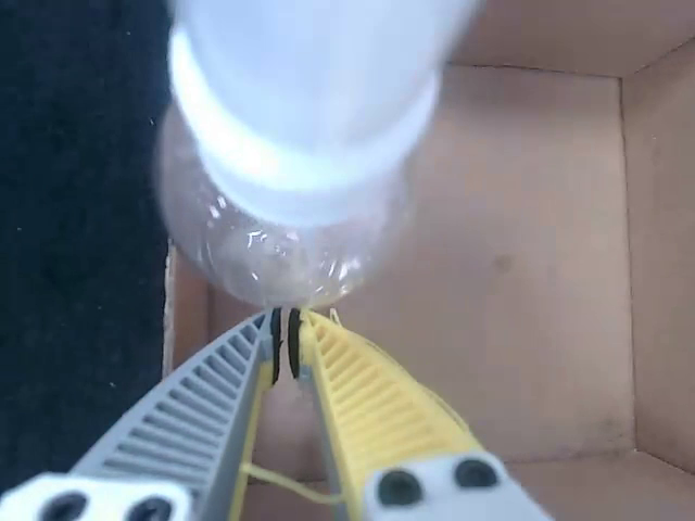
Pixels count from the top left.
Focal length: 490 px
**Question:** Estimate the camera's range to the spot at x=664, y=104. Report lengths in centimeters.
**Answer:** 17.1cm

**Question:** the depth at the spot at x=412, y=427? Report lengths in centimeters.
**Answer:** 8.9cm

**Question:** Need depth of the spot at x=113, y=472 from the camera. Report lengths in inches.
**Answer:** 3.1in

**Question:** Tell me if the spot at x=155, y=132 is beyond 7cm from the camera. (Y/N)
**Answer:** Y

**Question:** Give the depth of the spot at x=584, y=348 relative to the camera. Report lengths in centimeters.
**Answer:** 18.0cm

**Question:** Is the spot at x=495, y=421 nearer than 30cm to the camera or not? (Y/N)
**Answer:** Y

